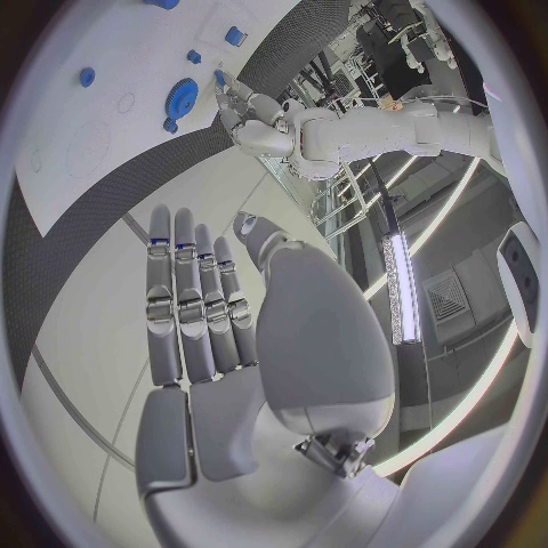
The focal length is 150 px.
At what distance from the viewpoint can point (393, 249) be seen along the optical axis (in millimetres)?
535

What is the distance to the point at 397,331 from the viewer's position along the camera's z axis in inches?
17.81
